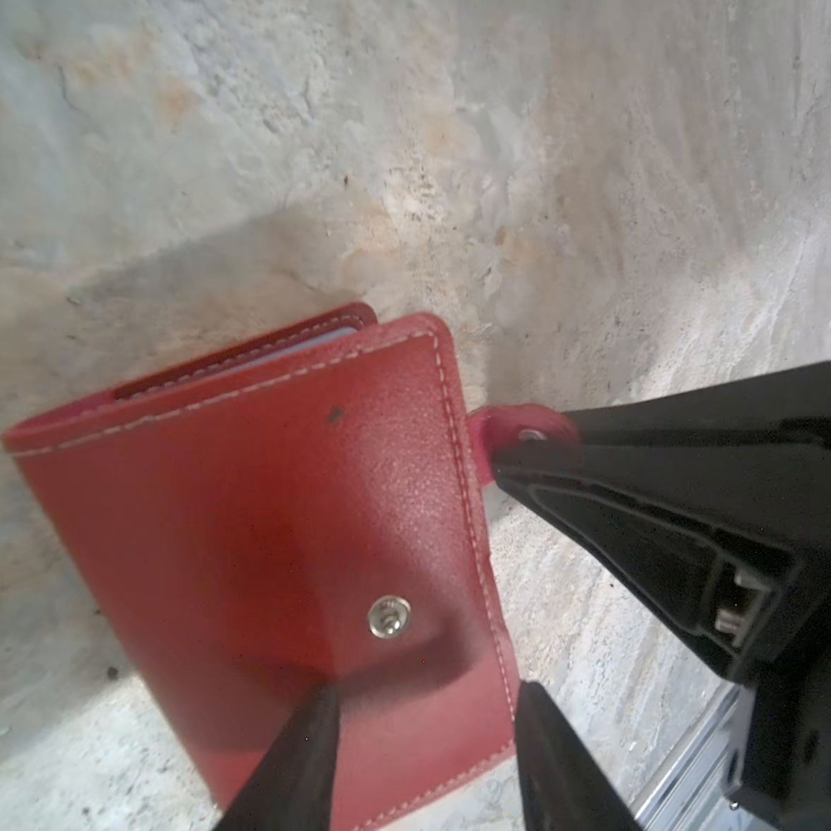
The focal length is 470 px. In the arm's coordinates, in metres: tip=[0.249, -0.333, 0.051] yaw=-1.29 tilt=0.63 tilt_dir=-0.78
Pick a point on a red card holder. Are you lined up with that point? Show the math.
Red card holder: pixel (256, 490)
Going straight down, the gripper lands at: (402, 682)
Error right in the image: about -0.027 m
Error up in the image: about 0.043 m
Image right, in the arm's axes = (cos(yaw), sin(yaw)) = (cos(-1.29), sin(-1.29)) = (0.277, -0.961)
Image up, in the arm's axes = (-sin(yaw), cos(yaw)) = (0.961, 0.277)
Move = error right * image right + error up * image up = -0.027 * (0.277, -0.961) + 0.043 * (0.961, 0.277) = (0.034, 0.038) m
Target = tip + move = (0.249, -0.333) + (0.034, 0.038) = (0.283, -0.295) m
Length of the move = sqrt(0.034^2 + 0.038^2) = 0.051 m
Lined up (within 0.02 m)? 0.051 >= 0.02, so no
